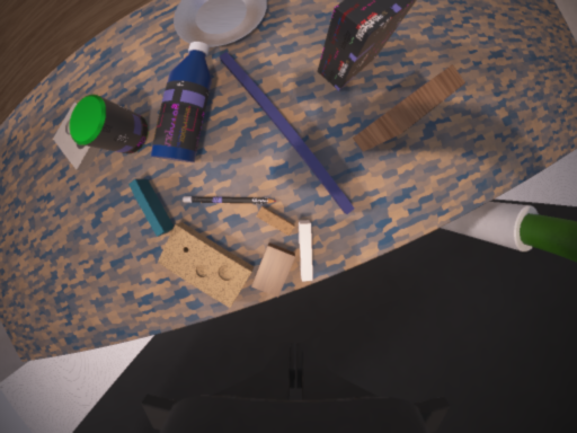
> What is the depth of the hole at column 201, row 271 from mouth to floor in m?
0.005
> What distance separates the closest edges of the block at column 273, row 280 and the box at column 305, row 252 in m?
0.007
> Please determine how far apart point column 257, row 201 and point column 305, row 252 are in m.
0.098
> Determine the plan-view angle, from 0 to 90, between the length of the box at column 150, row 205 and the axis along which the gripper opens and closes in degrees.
59
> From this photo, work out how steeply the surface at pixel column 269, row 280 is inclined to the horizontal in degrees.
0
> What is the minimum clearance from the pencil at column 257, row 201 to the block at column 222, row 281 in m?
0.031
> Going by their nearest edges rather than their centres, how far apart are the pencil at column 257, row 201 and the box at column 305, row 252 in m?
0.042
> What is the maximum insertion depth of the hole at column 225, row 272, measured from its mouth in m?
0.005
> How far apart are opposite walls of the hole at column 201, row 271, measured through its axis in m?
0.019
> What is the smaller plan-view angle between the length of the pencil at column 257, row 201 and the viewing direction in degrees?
84
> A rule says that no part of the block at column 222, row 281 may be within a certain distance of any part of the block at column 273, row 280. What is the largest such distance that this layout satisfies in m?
0.007
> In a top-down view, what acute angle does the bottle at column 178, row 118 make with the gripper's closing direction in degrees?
80
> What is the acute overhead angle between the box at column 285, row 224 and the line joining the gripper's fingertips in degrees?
31
